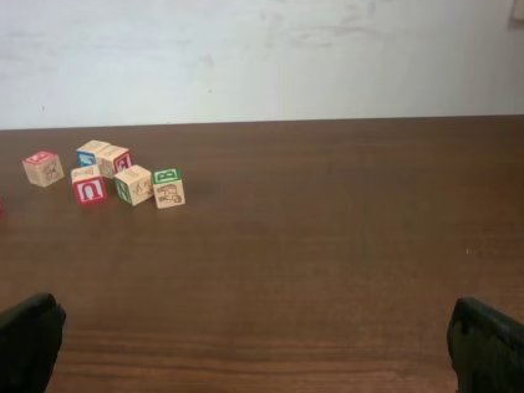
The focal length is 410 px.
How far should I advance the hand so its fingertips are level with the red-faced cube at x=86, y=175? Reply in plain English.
Depth-wise, along the approach, the red-faced cube at x=86, y=175 lies in front of the fingers by 32.4 cm.
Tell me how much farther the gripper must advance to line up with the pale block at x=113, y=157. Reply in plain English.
Along the gripper's pointing direction, the pale block at x=113, y=157 lies ahead of the fingertips by 36.7 cm.
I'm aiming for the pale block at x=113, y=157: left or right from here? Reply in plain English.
The pale block at x=113, y=157 is positioned to the gripper's left.
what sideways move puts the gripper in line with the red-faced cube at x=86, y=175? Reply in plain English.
The off-center distance of the red-faced cube at x=86, y=175 from the gripper centerline is 18.4 cm left.
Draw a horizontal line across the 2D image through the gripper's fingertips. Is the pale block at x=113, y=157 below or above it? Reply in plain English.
In the 2D image, the pale block at x=113, y=157 is above the gripper's fingertips.
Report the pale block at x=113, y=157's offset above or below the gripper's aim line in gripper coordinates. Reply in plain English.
The up/down offset of the pale block at x=113, y=157 from the tool axis, in gripper coordinates, is 11.6 cm down.
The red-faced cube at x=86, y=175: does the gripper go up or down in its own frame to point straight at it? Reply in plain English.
For pointing at the red-faced cube at x=86, y=175, the required vertical shift in the gripper's frame is down.
